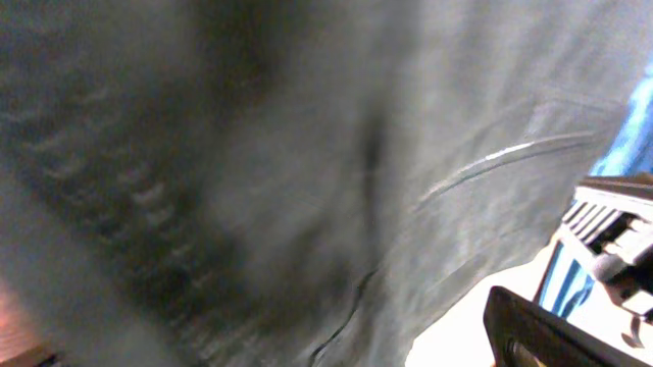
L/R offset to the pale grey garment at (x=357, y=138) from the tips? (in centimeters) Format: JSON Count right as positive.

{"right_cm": 1.2}

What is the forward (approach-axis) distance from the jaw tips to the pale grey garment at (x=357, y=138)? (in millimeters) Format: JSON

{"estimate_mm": 44}

